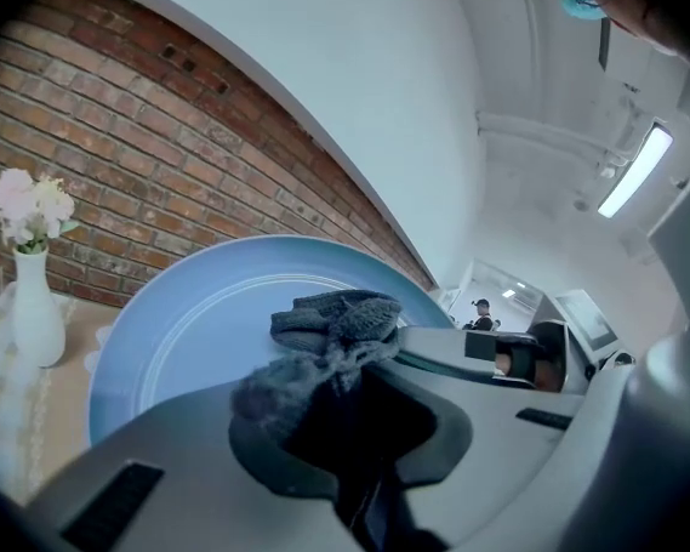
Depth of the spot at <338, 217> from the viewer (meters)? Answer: 0.889 m
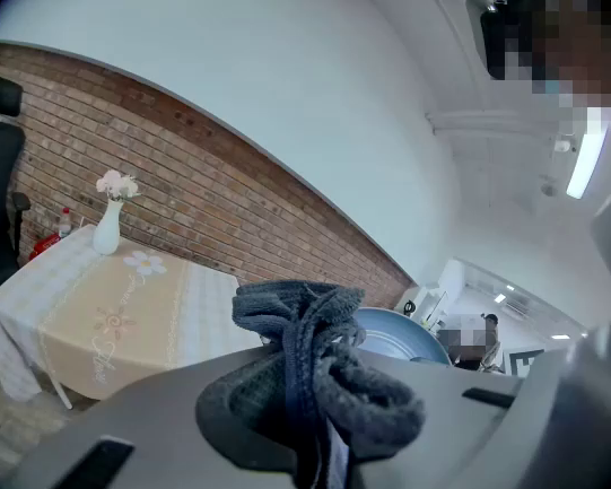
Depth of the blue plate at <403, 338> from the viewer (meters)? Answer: 0.223 m
